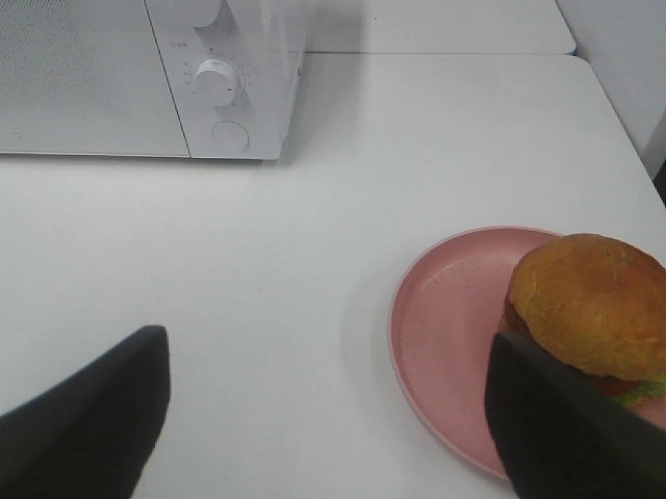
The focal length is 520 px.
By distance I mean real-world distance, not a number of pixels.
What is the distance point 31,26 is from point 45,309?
23.1cm

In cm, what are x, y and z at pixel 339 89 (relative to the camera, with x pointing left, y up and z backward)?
(-0.8, 17.0, -62.8)

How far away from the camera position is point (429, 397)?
35.3 centimetres

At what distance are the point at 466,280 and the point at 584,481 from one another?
0.344m

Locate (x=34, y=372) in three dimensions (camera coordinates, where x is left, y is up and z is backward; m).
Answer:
(0.219, -0.104, -0.385)

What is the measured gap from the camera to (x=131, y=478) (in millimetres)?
100

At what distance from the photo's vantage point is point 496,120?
22.69 inches

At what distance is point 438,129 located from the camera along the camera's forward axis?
1.869 ft

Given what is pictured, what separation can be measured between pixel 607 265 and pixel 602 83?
43.0 centimetres

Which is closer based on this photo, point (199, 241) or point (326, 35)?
point (199, 241)

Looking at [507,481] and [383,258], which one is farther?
[383,258]

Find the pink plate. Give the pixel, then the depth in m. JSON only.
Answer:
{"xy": [447, 322], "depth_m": 0.394}

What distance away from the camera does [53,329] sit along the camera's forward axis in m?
0.410

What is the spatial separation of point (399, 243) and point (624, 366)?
0.716 feet

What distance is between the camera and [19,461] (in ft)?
0.211

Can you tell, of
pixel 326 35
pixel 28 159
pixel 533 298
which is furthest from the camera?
pixel 326 35

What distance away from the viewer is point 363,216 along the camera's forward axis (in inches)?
19.07

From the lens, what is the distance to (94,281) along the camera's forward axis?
0.441m
